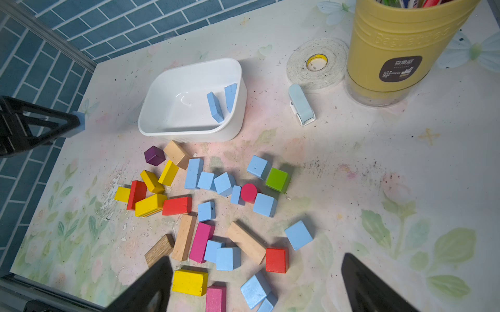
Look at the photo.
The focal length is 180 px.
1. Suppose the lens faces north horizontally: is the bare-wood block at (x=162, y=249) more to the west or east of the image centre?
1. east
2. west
2
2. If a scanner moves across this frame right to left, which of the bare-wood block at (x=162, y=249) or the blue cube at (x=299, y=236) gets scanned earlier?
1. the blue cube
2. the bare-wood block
1
